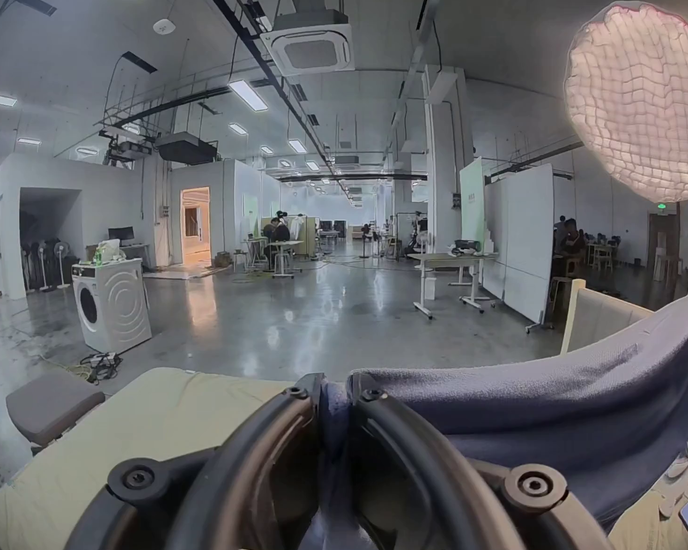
viewer distance to the point at (339, 160): 7.05 m
the point at (261, 251) depth estimate: 6.38 m
z offset the point at (525, 130) from the point at (530, 320): 2.51 m
the point at (381, 360) depth value: 2.13 m
line length the point at (333, 263) to the point at (381, 360): 4.61 m
the point at (333, 263) distance from viewpoint: 6.60 m
